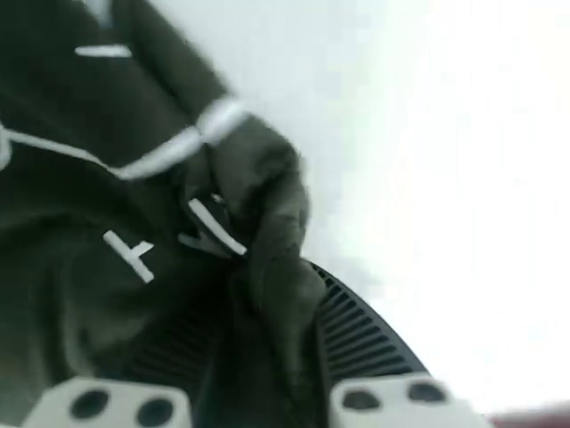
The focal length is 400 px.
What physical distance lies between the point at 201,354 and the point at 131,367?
1.4 cm

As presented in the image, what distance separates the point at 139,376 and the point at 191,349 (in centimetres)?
1.3

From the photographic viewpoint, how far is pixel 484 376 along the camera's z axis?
162 millimetres

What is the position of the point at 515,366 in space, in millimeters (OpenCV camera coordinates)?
(91, 61, 158)

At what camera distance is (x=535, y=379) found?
0.159m

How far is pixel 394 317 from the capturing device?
6.03 inches

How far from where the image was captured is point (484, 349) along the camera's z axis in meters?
0.155

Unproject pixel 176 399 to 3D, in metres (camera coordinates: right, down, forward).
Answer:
(-0.018, 0.034, 0.072)

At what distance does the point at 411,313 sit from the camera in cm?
15.1

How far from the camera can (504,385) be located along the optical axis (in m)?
0.163

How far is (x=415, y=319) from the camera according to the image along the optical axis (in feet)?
0.501

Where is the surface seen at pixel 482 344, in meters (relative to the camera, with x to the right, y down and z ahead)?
(0.077, 0.051, 0.154)

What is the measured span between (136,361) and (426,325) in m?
0.110

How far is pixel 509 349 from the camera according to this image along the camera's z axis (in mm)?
154

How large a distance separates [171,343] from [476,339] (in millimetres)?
118

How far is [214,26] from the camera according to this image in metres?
0.112
